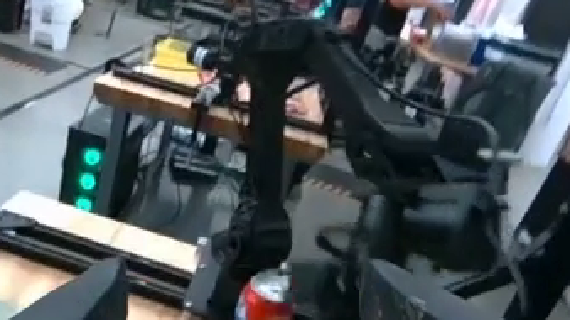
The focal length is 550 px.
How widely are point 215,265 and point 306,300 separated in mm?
297

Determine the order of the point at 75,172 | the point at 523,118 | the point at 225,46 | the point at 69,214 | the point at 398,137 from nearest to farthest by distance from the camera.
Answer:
the point at 398,137
the point at 69,214
the point at 225,46
the point at 75,172
the point at 523,118

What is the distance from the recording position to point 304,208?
3445mm

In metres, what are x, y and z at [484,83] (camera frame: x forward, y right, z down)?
(3.402, 1.134, -0.437)

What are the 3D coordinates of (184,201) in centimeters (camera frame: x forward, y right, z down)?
(277.5, -52.3, 21.4)

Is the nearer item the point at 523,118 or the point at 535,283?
the point at 535,283

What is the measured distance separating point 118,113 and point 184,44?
52.0 cm

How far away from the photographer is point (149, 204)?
2630mm

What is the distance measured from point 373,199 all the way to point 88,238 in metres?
0.487

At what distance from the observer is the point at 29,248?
74.3cm

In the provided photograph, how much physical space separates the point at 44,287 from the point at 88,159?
5.340ft

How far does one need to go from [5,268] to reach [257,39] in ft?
1.515

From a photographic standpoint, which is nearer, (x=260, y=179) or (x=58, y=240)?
(x=260, y=179)

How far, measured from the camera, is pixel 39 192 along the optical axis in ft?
8.673

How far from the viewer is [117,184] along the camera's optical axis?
2.131 metres

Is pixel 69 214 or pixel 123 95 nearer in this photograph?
pixel 69 214

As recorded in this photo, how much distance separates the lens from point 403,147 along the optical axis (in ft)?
1.755

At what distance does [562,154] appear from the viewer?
3899mm

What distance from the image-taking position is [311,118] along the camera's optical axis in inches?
75.79

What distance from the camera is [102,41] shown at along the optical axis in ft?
18.737

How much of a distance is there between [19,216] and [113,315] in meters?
0.825

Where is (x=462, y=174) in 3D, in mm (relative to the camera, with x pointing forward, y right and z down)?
(531, 160, 14)

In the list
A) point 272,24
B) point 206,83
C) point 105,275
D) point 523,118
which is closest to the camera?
point 105,275
